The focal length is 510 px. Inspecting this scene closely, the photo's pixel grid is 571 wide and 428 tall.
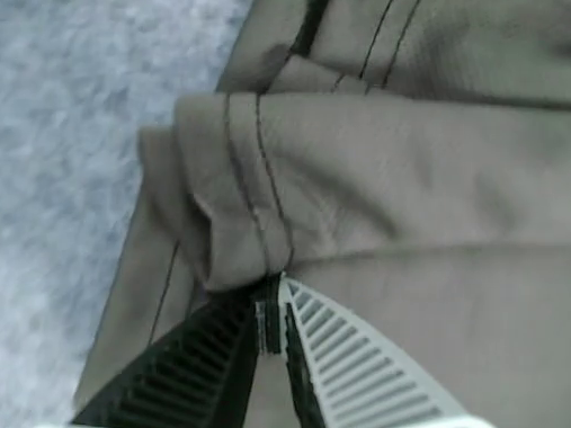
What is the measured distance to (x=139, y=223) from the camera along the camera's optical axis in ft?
0.405

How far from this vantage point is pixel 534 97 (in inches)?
4.65

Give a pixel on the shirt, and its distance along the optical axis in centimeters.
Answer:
(449, 178), 12.1 centimeters

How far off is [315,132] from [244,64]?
0.84 inches

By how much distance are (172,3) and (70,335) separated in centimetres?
8.4

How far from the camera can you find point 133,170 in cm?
12.0

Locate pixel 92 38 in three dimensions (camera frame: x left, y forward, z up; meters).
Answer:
(0.042, 0.112, 0.038)

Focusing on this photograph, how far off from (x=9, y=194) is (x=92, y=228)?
2.0 cm

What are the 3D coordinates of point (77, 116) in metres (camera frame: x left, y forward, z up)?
(0.047, 0.116, 0.022)

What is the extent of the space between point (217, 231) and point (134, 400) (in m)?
0.046

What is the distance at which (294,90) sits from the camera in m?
0.115

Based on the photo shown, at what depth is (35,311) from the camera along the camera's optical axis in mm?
130

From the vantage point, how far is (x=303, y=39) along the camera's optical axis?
0.370 ft

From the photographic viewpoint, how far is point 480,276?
0.131m

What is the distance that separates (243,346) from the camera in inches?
4.24
